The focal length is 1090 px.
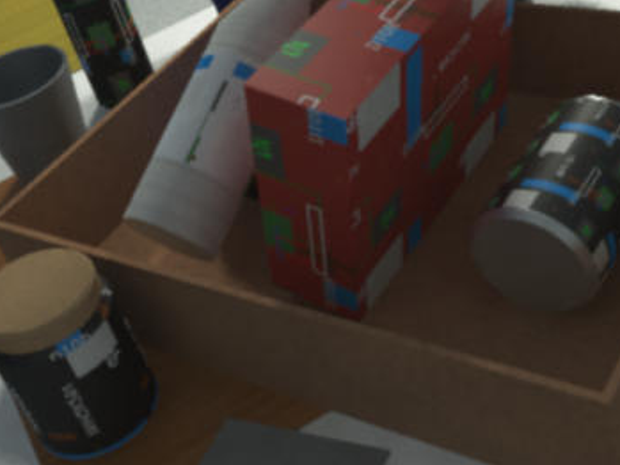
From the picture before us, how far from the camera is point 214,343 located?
2.008 ft

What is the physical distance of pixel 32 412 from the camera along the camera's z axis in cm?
58.2

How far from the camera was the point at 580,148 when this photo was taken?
58.3 cm

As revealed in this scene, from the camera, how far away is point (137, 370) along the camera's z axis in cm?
59.7

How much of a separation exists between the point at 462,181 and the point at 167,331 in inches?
8.46

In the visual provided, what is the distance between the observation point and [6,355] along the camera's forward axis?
558mm

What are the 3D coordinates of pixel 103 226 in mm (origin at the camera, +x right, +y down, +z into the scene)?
(-142, -4, 751)

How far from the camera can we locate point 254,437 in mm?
585

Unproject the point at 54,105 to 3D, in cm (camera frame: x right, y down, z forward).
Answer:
(-18.4, -9.1, 78.1)

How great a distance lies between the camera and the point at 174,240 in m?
0.64

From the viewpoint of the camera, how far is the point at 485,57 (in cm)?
65.9

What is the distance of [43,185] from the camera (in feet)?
2.29

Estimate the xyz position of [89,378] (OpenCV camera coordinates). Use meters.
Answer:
(-0.114, 0.076, 0.568)
